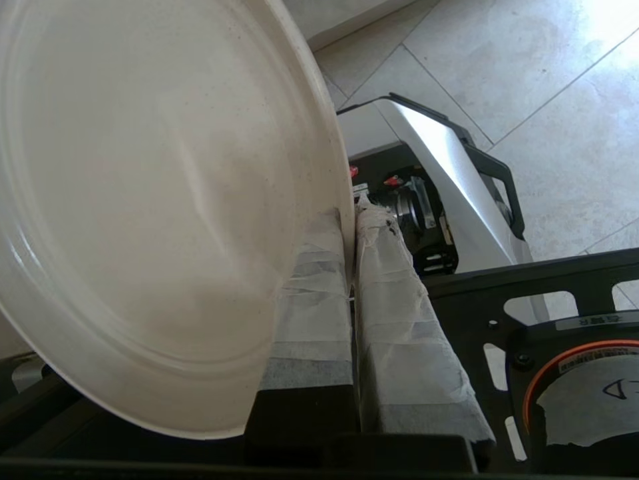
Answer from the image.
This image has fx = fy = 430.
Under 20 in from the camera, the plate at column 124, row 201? Yep.
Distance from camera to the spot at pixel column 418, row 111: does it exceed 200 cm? Nope.
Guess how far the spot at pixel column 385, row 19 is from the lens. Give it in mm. The spot at pixel column 385, row 19 sits about 1000 mm away.
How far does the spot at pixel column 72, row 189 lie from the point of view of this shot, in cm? Roughly 20.6 cm from the viewpoint.
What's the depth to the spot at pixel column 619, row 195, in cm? Around 95.9 cm.
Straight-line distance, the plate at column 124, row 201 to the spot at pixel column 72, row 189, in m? Around 0.025 m, point to point.
